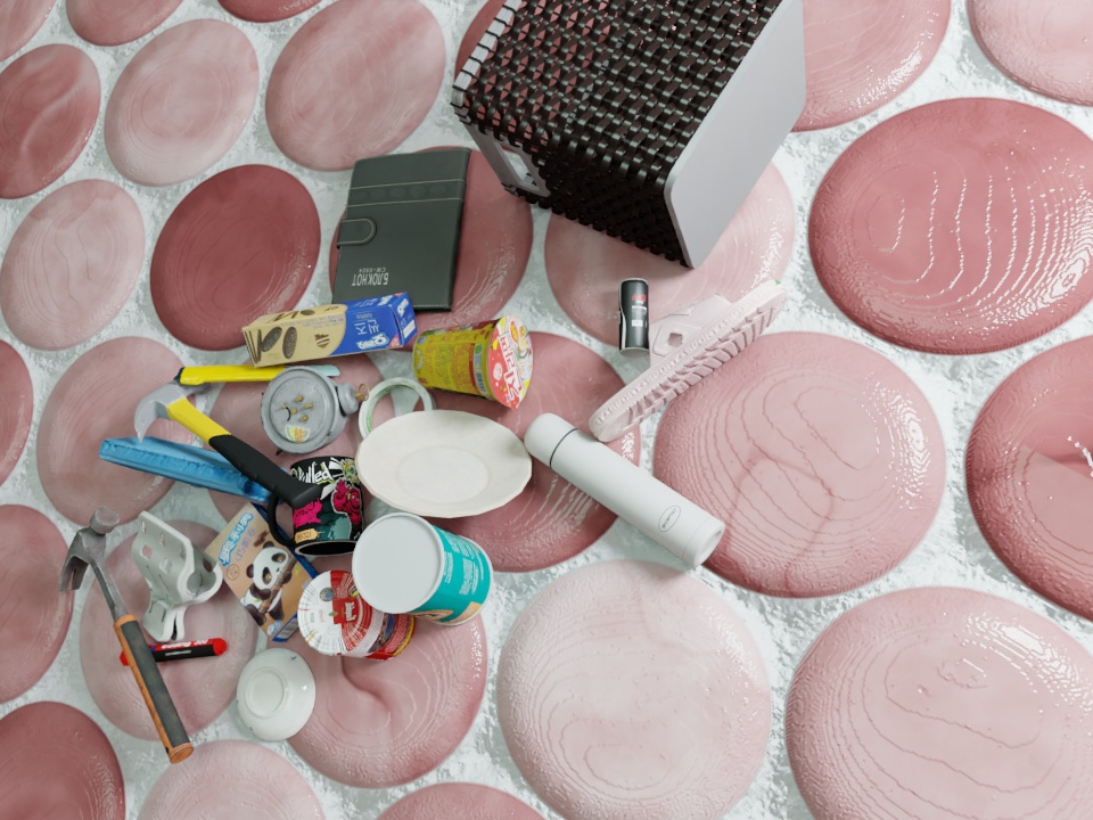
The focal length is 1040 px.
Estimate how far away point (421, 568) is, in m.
1.04
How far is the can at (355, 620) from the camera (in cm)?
112.6
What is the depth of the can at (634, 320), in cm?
112.9
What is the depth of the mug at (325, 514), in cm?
120.3
